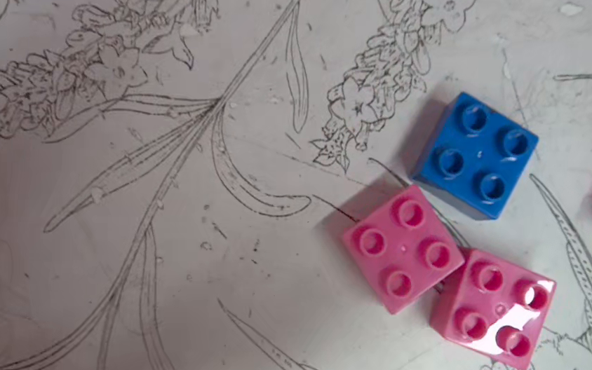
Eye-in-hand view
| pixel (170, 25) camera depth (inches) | 7.6 |
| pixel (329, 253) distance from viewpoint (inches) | 7.1 |
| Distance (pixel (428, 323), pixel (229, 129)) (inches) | 4.1 |
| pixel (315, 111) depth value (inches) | 7.3 |
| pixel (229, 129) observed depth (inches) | 7.4 |
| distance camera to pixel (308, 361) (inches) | 7.0 |
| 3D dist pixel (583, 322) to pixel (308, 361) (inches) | 4.2 |
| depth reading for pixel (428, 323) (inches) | 6.9 |
